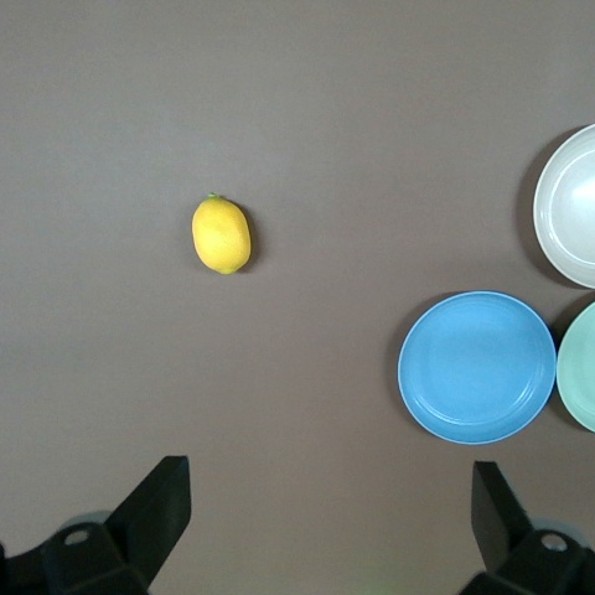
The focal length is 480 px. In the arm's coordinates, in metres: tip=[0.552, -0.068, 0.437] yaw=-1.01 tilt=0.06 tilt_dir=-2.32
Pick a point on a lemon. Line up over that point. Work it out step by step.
Lemon: at (222, 238)
Spot straight below the gripper: (348, 300)
Offset right in the picture: about -0.133 m
Offset up in the picture: about 0.081 m
Picture right, in the arm's axes = (cos(yaw), sin(yaw)) = (cos(-1.01), sin(-1.01)) = (0.532, -0.847)
Picture up, in the arm's axes = (-sin(yaw), cos(yaw)) = (0.847, 0.532)
Move = offset right * picture right + offset up * picture up = -0.133 * (0.532, -0.847) + 0.081 * (0.847, 0.532) = (-0.002, 0.156) m
Goal = tip + move = (0.552, -0.068) + (-0.002, 0.156) = (0.550, 0.088) m
Length of the move = sqrt((-0.002)^2 + 0.156^2) = 0.156 m
Lined up already (within 0.02 m)? 0.156 >= 0.02, so no
